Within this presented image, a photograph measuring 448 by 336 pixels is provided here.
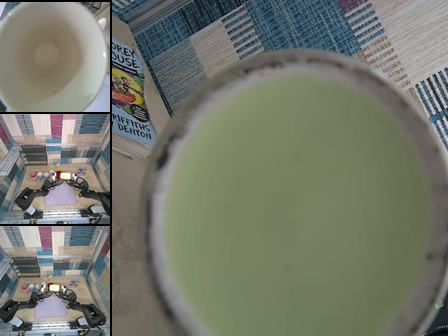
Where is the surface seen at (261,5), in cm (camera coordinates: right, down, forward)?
(-3.9, -34.8, 66.5)

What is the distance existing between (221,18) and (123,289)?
0.556 meters

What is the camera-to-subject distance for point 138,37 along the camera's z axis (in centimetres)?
71.6

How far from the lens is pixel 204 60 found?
69.6cm

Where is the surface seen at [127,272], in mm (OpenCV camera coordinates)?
(-175, 112, 371)

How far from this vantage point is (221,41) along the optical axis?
27.00 inches

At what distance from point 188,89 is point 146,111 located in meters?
0.227

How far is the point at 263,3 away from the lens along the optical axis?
0.664m

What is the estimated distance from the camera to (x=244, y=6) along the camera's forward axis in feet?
2.203

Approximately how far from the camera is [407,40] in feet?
2.013

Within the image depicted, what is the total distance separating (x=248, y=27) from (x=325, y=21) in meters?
0.176

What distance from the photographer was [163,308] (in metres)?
0.061

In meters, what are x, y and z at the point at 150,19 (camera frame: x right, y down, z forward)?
(-0.295, -0.322, 0.699)

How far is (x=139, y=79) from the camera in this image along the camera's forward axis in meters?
0.521

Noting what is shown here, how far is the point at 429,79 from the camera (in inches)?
24.06

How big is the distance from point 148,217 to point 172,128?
0.017m
